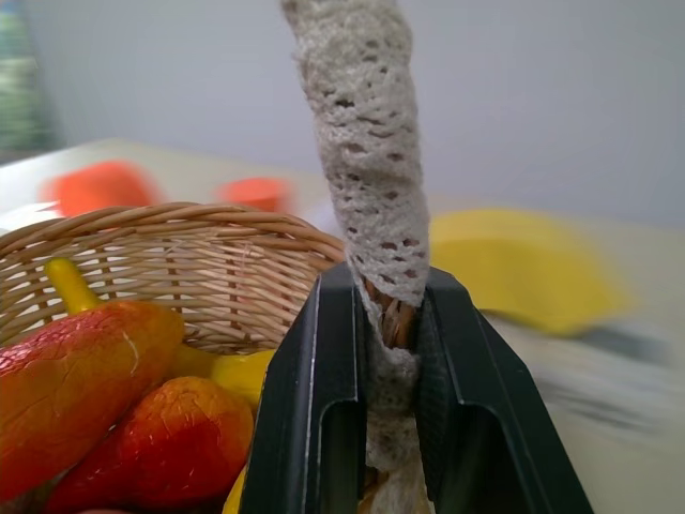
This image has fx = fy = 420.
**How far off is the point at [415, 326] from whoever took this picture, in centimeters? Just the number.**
7.1

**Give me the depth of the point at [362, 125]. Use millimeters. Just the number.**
64

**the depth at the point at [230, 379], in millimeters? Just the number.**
199

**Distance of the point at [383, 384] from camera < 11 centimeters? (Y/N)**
Y

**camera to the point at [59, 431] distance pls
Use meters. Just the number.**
0.137

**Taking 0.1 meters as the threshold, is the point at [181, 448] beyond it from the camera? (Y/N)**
Y

